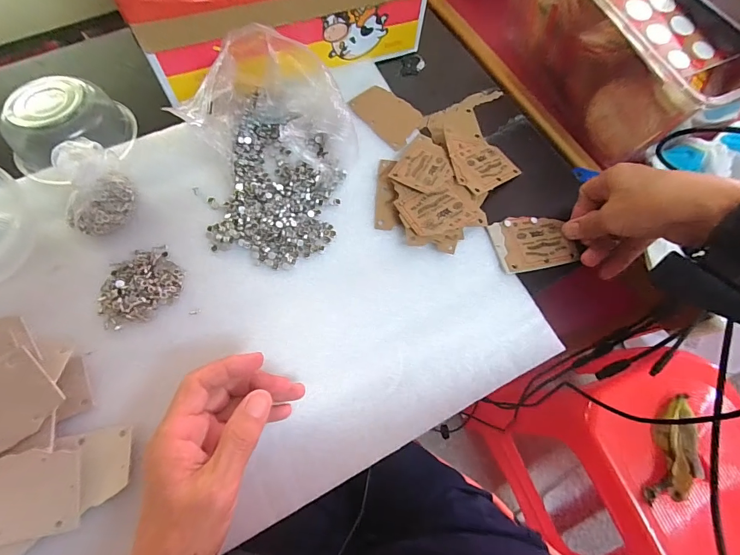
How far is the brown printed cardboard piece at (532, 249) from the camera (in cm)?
38.1
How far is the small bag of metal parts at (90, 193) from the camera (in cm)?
33.8
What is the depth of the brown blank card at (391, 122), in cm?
41.9
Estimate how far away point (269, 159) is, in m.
0.293
